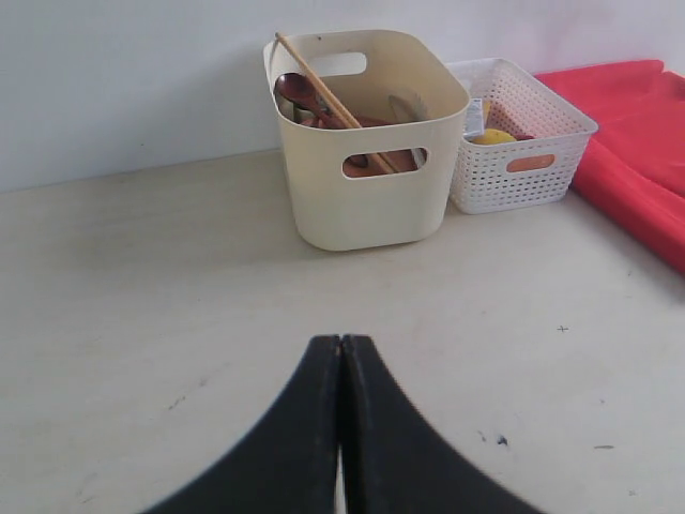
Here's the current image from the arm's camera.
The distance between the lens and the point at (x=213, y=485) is 6.3 cm.
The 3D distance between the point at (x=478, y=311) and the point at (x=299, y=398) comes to 40.7 cm.
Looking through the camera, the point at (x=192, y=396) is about 40.5 cm away.
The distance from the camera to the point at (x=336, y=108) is 55.9 cm.
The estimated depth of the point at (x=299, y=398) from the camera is 8.7 cm.
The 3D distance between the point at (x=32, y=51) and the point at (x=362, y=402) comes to 58.4 cm.
